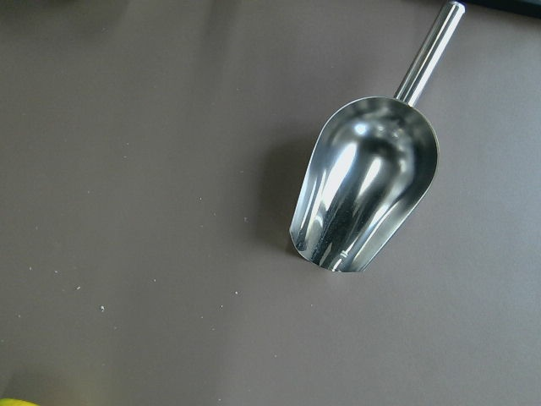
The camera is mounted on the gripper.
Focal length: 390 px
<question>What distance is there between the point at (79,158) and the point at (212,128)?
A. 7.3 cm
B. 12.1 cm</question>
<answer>B.</answer>
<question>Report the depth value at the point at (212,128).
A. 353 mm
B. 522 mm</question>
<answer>A.</answer>
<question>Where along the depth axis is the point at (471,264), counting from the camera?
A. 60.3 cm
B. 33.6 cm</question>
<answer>B.</answer>
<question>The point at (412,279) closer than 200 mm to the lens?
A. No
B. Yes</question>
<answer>A.</answer>
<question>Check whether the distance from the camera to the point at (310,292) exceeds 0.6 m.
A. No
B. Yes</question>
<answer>A.</answer>
